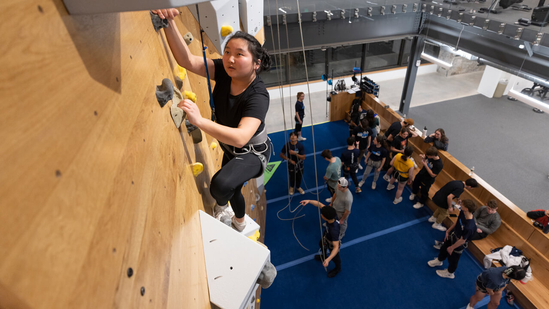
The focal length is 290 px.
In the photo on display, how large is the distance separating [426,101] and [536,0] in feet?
15.6

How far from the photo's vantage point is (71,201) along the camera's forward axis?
0.64m

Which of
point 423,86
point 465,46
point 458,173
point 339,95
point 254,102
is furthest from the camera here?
point 423,86

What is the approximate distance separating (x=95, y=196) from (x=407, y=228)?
221 inches

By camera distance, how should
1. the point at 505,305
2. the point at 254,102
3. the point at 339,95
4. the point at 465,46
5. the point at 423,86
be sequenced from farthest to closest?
the point at 423,86 > the point at 339,95 > the point at 465,46 > the point at 505,305 > the point at 254,102

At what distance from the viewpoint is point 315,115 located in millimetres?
9664

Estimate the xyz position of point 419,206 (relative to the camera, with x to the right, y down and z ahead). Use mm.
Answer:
(2848, 1022, 5730)

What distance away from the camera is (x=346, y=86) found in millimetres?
10703

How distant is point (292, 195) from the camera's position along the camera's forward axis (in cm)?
607

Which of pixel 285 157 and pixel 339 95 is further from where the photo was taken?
pixel 339 95

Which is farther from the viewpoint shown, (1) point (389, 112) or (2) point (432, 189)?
(1) point (389, 112)

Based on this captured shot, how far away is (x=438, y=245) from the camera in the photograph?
497 cm

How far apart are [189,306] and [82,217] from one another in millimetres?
817

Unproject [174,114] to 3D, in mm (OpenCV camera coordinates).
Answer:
(-482, -193, 1407)

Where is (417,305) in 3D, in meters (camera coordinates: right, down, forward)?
(2.04, 2.16, 4.19)

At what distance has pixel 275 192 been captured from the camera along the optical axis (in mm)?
6383

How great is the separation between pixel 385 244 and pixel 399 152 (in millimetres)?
1872

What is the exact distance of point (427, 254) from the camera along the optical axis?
4914 mm

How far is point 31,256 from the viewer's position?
520 millimetres

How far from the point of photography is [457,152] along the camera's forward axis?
7398 millimetres

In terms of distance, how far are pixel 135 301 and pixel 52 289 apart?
333mm

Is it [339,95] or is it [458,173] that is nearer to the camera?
[458,173]

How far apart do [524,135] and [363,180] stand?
5.40 meters
